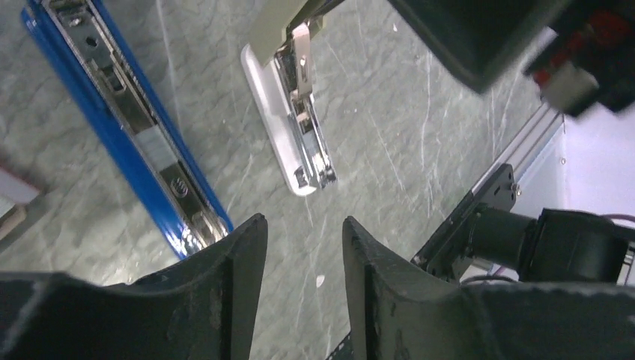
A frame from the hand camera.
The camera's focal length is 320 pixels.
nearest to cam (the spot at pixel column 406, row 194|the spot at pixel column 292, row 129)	The spot at pixel column 292, row 129
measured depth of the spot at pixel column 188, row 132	0.184 meters
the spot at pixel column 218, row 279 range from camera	0.076 meters
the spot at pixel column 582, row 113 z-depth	0.068 meters
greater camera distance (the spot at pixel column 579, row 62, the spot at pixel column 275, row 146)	The spot at pixel column 275, row 146
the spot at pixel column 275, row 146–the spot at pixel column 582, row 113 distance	0.172 meters
